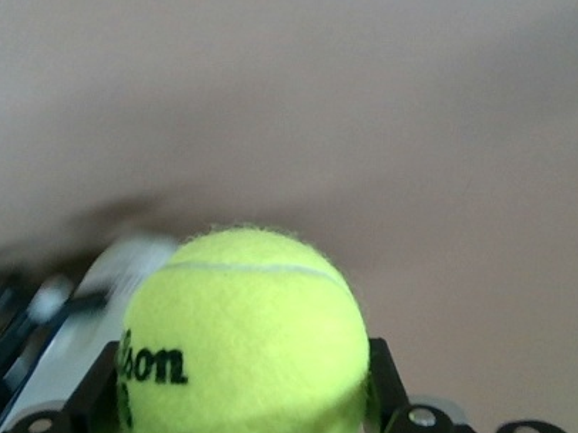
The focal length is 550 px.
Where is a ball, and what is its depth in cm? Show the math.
Pixel: (242, 356)
Edges: (118, 363), (368, 363)
Size in the image = 368 − 118 = 250 px
Actual size ≈ 5.9 cm
Distance from the camera = focal length × actual size / size in the image = 550 × 5.9 / 250 = 13.0 cm
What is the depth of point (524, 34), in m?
0.395
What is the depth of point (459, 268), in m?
0.445
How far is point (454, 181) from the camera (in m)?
0.424
